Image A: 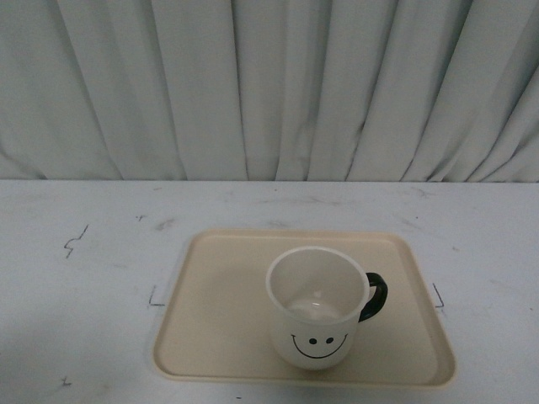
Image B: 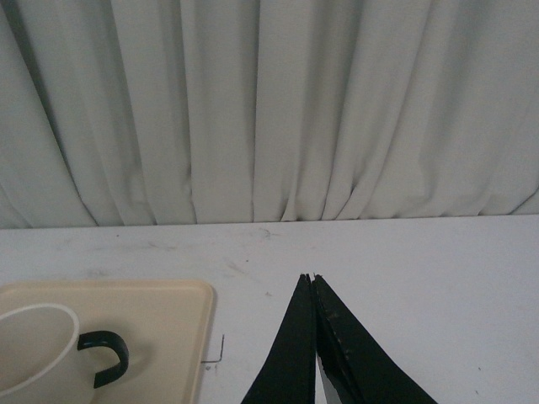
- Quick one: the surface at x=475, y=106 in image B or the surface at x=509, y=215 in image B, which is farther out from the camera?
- the surface at x=509, y=215 in image B
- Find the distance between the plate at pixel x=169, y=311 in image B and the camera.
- 43.3 cm
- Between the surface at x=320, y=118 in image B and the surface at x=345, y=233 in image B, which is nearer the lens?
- the surface at x=320, y=118 in image B
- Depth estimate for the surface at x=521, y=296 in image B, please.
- 45.6 cm
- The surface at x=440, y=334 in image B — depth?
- 40.5 cm
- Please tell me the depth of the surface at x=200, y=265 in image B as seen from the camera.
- 51.5 cm
